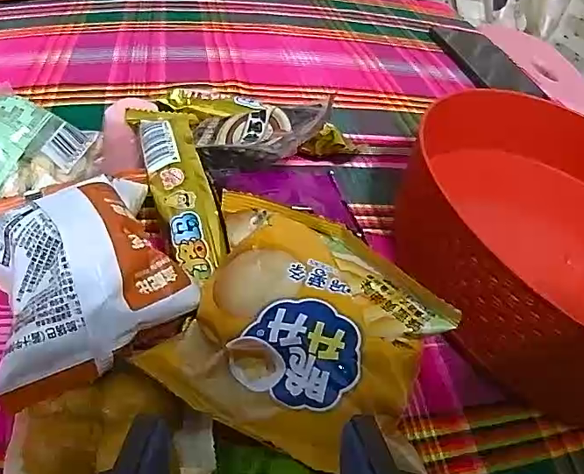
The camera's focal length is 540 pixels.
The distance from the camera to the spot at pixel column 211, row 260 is 211 millimeters.
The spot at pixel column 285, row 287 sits 171 millimeters from the camera.
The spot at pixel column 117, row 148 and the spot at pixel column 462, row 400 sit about 200 millimeters from each other.
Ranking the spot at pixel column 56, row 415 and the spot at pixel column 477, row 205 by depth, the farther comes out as the spot at pixel column 477, row 205.
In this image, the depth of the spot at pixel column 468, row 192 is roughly 309 millimeters.
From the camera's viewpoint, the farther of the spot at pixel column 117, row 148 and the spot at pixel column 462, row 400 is the spot at pixel column 117, row 148.
